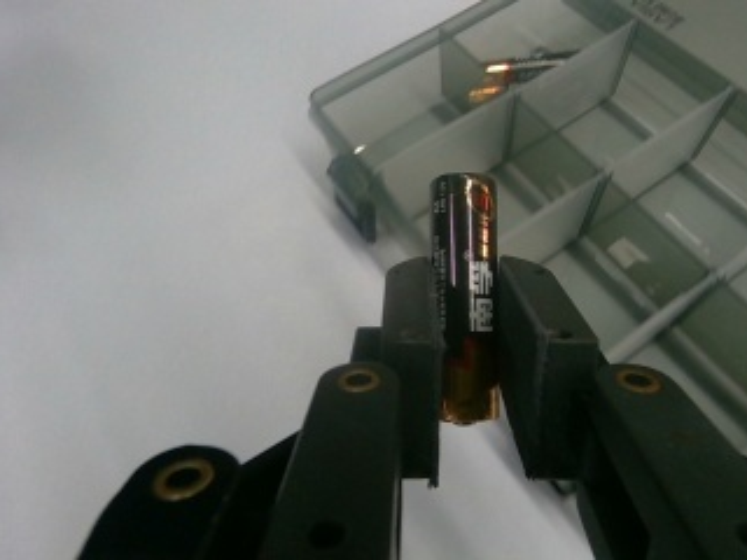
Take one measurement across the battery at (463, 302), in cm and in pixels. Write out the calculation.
True size ≈ 4.8 cm
Edges: (462, 173), (465, 423)
Size in pixels = √((465 − 462)² + (423 − 173)²) = 250 px
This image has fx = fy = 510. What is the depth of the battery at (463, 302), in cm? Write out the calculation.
Distance from the camera = focal length × true size ÷ size in pixels = 510 × 4.8 ÷ 250 = 9.8 cm
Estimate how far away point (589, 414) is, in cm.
7.2
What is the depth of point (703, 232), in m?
0.205
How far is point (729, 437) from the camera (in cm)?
17.0
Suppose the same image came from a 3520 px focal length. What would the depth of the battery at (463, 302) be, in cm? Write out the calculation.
Distance from the camera = focal length × true size ÷ size in pixels = 3520 × 4.8 ÷ 250 = 67.6 cm
